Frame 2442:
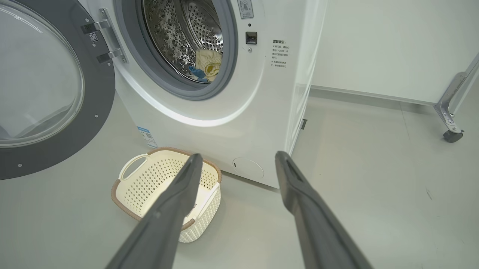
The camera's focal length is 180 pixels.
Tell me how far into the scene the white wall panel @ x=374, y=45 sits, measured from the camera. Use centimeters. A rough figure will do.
77 cm
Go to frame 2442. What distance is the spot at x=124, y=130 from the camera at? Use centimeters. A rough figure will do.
97 cm
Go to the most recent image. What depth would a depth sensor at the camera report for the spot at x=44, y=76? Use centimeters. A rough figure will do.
39 cm
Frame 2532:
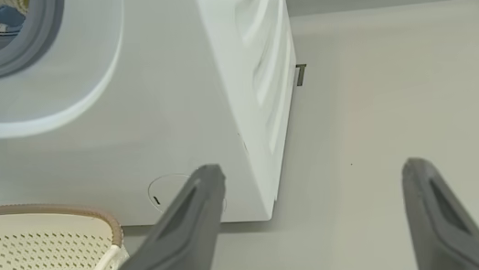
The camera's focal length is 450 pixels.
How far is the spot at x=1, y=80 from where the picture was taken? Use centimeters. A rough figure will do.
59 cm
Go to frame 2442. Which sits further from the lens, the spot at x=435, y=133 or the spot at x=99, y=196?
the spot at x=435, y=133
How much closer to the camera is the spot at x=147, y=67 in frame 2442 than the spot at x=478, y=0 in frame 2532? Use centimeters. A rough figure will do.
51 cm
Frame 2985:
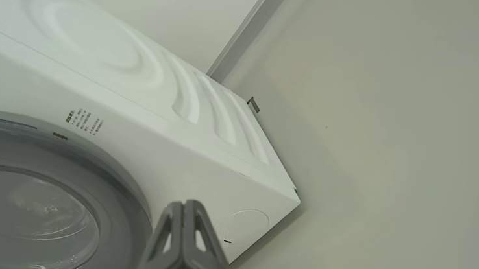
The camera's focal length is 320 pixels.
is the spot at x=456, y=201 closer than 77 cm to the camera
yes
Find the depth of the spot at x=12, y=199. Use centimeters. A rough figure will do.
50 cm
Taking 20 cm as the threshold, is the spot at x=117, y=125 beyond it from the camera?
yes
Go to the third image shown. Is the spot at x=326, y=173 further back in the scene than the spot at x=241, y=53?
no
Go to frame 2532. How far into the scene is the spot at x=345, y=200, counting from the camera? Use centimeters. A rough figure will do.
69 cm
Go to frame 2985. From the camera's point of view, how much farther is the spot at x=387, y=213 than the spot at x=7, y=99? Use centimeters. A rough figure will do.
16 cm
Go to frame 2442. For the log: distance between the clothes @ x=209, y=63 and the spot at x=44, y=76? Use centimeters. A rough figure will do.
40 cm
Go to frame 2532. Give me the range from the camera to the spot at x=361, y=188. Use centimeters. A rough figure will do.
70 cm
